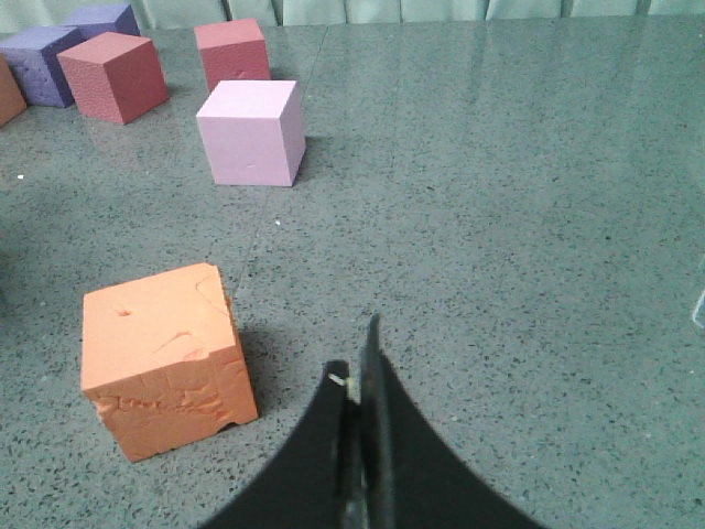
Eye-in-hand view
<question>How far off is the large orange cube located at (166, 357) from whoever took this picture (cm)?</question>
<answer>Estimated at 23.2 centimetres.</answer>
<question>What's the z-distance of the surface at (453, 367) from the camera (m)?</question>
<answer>About 0.291 metres.</answer>
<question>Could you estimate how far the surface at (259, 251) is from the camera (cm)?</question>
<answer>About 36.9 centimetres from the camera.</answer>
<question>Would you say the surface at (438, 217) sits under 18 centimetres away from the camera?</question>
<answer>No.</answer>
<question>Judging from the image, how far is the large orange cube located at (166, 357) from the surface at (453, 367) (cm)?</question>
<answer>About 14.7 centimetres apart.</answer>
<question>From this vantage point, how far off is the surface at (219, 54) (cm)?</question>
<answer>That's 50.0 centimetres.</answer>
